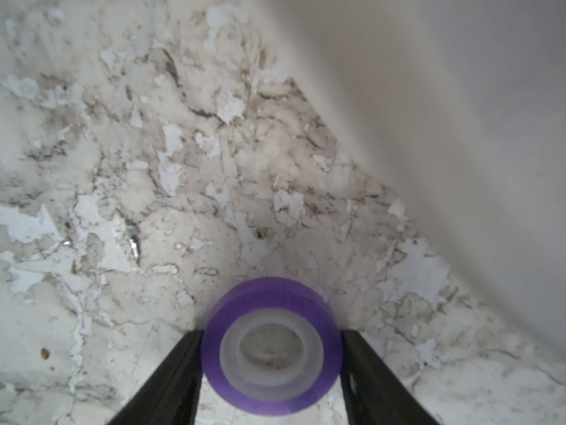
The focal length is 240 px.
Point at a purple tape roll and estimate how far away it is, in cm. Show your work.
Pixel: (260, 294)
Opposite edges: (201, 346), (342, 346)
Apparent span = 342 - 201 = 141 px
Real span ≈ 5.2 cm
Depth = focal length · real span / apparent span = 240 · 5.2 / 141 = 8.9 cm
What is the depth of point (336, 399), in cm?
10.4
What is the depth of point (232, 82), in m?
0.07
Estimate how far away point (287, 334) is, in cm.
9.7
